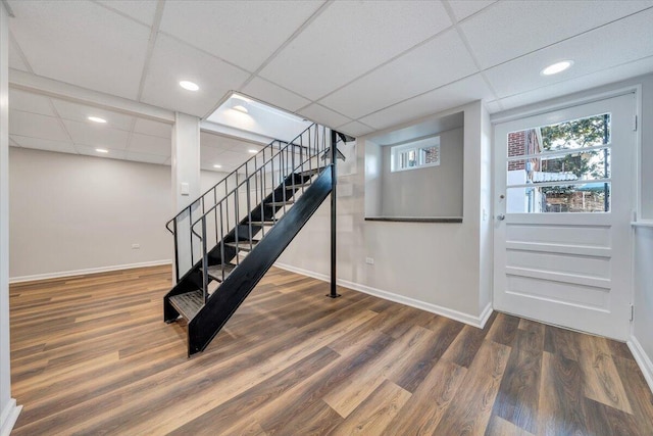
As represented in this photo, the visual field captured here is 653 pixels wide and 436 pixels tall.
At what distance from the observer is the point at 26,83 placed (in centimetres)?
204

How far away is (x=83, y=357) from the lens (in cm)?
193

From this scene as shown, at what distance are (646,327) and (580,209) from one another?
3.46ft

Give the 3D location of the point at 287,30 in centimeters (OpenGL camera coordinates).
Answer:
(-25, 122, -152)

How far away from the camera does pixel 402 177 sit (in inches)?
142

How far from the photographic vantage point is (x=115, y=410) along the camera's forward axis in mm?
1404

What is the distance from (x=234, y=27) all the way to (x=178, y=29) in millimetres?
375

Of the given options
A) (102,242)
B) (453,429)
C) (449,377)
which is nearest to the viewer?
(453,429)

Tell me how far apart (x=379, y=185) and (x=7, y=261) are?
3.69m

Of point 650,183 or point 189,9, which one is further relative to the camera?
point 650,183

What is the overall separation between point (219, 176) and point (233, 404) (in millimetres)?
6274

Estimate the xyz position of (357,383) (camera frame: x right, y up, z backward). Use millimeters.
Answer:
(219, -1163, -1645)

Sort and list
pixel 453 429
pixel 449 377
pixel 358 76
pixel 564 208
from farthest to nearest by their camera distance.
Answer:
1. pixel 564 208
2. pixel 358 76
3. pixel 449 377
4. pixel 453 429

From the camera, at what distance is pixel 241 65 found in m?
1.91

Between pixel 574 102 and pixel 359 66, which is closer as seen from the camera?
pixel 359 66

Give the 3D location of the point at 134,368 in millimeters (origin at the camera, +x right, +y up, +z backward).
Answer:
(-1480, -1154, -1799)

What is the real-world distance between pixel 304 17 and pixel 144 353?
2811 millimetres

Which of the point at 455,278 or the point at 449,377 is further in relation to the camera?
the point at 455,278

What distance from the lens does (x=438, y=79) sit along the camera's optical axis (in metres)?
2.04

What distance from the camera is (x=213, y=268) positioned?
2750 mm

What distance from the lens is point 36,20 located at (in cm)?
146

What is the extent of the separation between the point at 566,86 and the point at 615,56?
16.7 inches

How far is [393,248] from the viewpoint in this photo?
3.20 meters
